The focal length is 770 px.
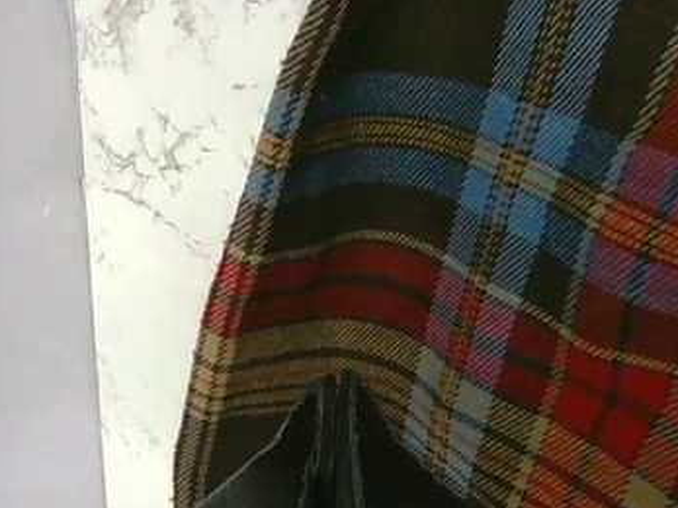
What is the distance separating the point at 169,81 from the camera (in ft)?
0.653

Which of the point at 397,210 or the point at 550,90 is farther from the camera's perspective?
the point at 397,210

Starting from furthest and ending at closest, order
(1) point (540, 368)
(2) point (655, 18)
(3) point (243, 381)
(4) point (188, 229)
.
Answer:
(4) point (188, 229) → (3) point (243, 381) → (1) point (540, 368) → (2) point (655, 18)

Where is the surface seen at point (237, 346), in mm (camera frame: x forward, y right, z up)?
(146, -19, -18)

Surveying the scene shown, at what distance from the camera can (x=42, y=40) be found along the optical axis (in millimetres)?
222

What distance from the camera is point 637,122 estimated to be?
109 mm

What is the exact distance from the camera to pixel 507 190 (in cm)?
12.8

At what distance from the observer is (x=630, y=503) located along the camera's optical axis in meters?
0.123

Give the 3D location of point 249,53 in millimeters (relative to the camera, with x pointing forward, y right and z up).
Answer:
(175, -20, 45)

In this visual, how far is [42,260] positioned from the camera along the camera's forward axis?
0.786 ft

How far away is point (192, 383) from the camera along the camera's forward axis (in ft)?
0.499

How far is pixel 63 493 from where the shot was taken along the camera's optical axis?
0.878 feet

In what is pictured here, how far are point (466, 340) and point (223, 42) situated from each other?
9.1 centimetres

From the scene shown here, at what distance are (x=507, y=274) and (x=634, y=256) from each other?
0.026m

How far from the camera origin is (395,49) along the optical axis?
0.133 meters

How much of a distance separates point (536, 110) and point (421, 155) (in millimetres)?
23

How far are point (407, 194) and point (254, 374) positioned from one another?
4.7 cm

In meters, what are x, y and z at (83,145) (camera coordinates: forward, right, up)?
(0.238, -0.079, 0.033)

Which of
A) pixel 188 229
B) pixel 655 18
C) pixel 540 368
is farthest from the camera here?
pixel 188 229

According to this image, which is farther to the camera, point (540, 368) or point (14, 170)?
point (14, 170)

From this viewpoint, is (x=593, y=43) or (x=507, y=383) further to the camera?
(x=507, y=383)
